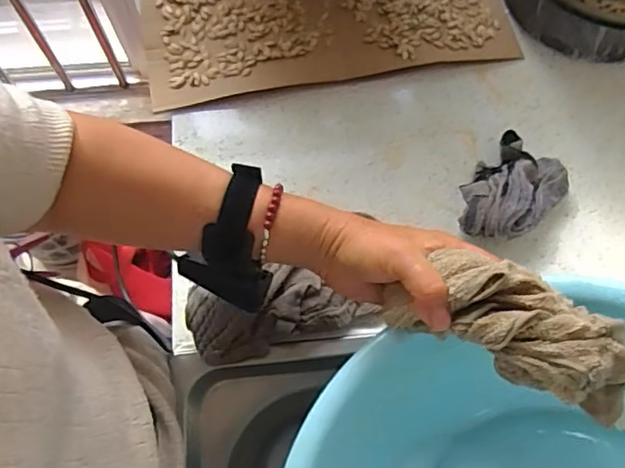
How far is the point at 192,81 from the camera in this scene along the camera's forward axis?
0.592 metres

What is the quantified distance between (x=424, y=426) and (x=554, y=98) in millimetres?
371

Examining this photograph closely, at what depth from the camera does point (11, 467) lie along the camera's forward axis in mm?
228

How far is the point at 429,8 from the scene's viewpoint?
2.038ft

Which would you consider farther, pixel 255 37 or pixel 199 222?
pixel 255 37

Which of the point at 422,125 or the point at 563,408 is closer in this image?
the point at 563,408

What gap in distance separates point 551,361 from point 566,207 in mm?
264

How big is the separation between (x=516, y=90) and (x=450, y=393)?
335mm

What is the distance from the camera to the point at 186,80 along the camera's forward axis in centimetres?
59.3

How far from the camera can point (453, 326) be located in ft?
1.155

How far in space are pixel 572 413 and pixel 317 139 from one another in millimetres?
340

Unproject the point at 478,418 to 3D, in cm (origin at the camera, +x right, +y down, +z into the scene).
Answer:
(13.8, 15.3, 46.1)

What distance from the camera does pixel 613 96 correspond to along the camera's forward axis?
0.593 metres

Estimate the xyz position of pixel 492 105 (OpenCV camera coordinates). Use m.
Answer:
(0.193, -0.138, 0.589)

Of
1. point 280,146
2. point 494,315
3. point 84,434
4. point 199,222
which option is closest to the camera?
point 84,434

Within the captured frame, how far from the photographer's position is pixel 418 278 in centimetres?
35.0

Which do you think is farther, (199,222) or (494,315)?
(199,222)

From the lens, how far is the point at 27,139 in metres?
0.314

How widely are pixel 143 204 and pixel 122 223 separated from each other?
0.88 inches

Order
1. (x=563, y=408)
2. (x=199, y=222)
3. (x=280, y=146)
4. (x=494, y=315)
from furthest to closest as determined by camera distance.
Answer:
(x=280, y=146) > (x=563, y=408) > (x=199, y=222) > (x=494, y=315)

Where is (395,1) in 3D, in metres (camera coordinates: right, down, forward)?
(0.095, -0.265, 0.626)

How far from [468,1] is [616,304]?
0.411m

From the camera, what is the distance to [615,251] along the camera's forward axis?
0.530 meters
